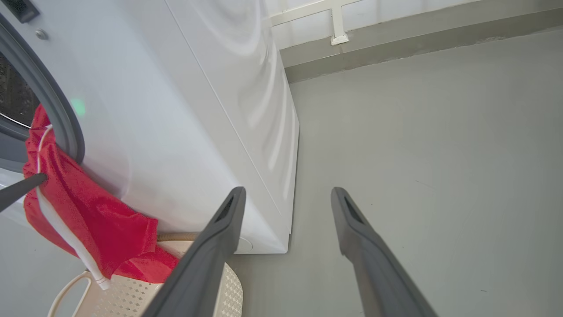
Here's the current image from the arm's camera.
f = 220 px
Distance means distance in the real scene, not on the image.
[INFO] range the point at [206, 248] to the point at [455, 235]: 44.0 centimetres
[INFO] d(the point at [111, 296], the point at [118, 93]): 42.1 centimetres
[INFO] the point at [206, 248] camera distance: 6.9 centimetres
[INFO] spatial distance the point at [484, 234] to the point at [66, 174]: 61.6 centimetres
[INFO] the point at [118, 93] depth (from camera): 18.0 centimetres
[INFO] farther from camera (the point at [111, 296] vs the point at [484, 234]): the point at [111, 296]
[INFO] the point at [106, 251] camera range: 29.7 centimetres
